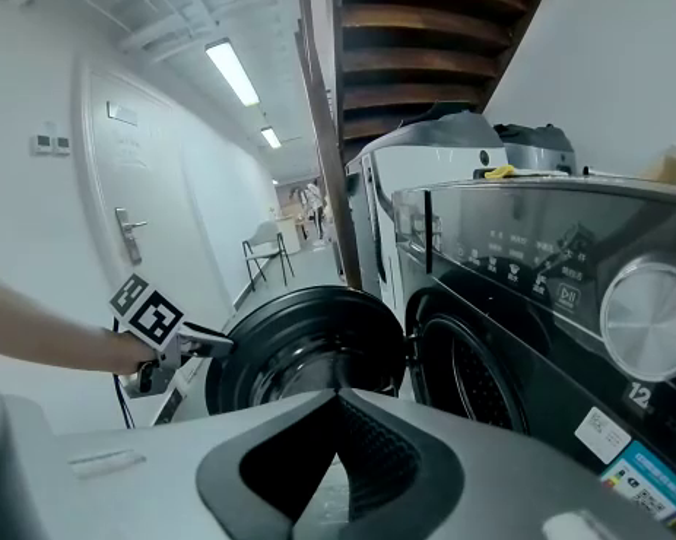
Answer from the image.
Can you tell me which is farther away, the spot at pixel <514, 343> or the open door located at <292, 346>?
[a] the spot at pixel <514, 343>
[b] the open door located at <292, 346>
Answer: b
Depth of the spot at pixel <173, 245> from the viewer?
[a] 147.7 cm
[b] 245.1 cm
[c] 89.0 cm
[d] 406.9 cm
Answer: a
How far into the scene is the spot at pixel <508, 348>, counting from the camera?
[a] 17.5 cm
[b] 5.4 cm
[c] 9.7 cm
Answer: a
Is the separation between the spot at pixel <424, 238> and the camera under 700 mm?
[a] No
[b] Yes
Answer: b
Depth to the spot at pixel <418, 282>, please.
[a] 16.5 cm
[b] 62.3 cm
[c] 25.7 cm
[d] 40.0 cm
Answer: d
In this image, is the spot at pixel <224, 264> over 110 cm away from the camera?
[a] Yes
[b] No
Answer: a
